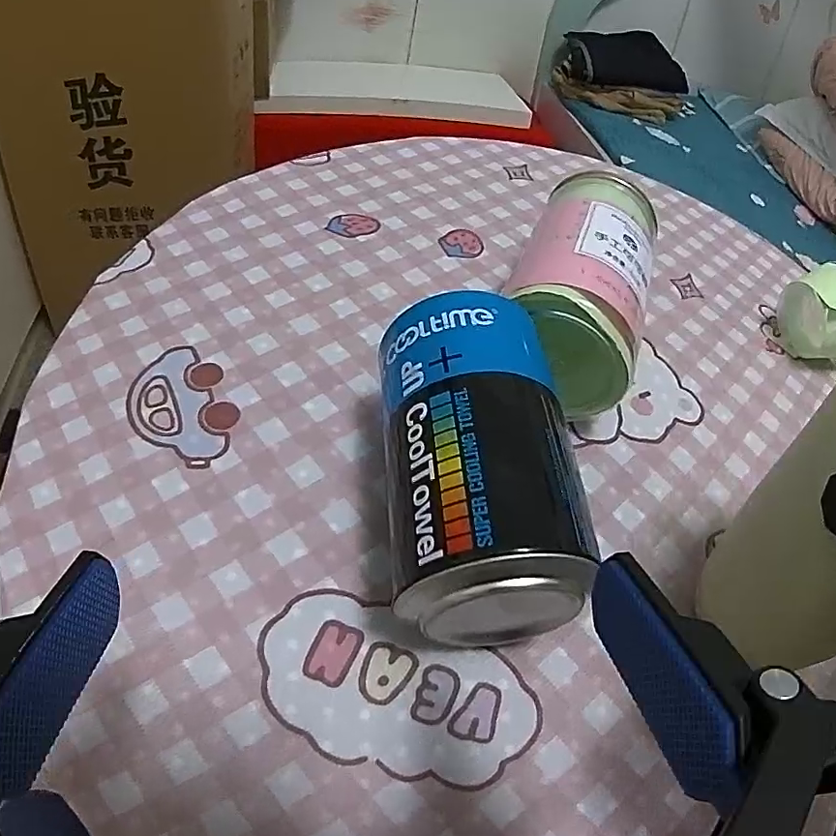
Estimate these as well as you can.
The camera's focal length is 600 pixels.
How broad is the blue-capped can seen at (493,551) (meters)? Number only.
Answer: 0.059
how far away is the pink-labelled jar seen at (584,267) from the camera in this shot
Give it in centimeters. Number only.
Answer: 23.0
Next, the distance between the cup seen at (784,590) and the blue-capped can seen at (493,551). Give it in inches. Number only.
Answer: 3.9
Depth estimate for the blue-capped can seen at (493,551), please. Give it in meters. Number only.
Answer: 0.149
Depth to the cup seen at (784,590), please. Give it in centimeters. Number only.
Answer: 14.1
